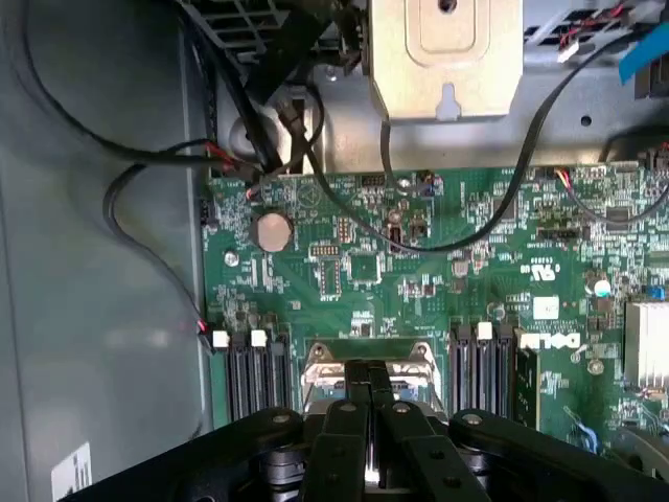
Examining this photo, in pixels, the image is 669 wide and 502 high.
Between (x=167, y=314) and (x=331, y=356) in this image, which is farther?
(x=331, y=356)

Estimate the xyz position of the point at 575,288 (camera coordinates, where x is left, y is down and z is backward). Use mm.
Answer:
(-128, 17, -216)

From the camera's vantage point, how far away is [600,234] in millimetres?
212

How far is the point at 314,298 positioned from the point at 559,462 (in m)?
0.16

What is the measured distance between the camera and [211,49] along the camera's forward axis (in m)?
0.21

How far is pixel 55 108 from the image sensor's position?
0.11 metres

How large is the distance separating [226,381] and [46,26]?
6.99 inches

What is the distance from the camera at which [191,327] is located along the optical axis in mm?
216

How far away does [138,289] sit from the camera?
6.53 inches

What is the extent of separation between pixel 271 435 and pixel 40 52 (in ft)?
0.41

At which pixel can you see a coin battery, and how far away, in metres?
(273, 231), 0.218 metres

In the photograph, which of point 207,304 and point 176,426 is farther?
point 207,304

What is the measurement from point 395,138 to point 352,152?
0.081 feet

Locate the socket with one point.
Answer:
[319, 355]

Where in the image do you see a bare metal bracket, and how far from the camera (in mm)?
(444, 62), 132 mm

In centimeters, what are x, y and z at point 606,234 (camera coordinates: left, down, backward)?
(-14.2, -1.1, -21.2)

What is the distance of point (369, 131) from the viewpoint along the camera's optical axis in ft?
0.75

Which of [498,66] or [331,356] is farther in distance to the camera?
[331,356]

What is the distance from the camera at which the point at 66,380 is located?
0.407 ft

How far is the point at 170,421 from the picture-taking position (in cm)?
19.1
